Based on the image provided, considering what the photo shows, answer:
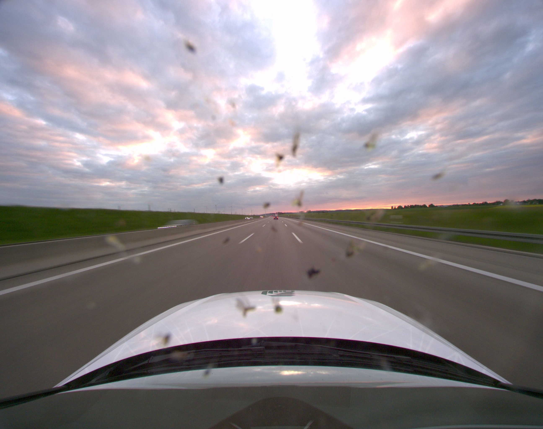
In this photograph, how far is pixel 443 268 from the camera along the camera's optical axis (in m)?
5.64

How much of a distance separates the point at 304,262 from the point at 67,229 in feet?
120

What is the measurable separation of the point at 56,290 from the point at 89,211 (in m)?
42.6

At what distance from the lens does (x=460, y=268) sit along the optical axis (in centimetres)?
554

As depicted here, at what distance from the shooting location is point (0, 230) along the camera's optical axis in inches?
852

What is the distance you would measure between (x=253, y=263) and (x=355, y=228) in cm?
1804

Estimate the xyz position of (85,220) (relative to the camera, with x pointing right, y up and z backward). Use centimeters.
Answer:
(-3048, -107, -3269)

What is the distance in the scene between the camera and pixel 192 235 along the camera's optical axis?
16.4 metres

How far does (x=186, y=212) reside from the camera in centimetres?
7853

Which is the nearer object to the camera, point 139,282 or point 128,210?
point 139,282

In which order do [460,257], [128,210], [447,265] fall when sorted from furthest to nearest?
[128,210]
[460,257]
[447,265]

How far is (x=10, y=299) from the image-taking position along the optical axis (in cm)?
398

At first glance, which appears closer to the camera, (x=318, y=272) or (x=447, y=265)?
(x=318, y=272)

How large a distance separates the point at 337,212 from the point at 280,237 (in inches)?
1222

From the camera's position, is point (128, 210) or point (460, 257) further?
point (128, 210)

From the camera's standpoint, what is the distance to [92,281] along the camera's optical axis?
504 centimetres

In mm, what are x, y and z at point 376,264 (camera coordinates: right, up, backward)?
(3030, -1524, -6086)

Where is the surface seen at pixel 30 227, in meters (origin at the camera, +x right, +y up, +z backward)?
(-29.22, -1.70, -24.25)

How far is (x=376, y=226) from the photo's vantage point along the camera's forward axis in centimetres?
1915

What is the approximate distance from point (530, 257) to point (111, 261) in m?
14.2

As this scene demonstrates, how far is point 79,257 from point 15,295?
132 inches

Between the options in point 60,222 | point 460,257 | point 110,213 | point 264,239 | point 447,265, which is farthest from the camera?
point 110,213

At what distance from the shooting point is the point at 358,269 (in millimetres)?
5682
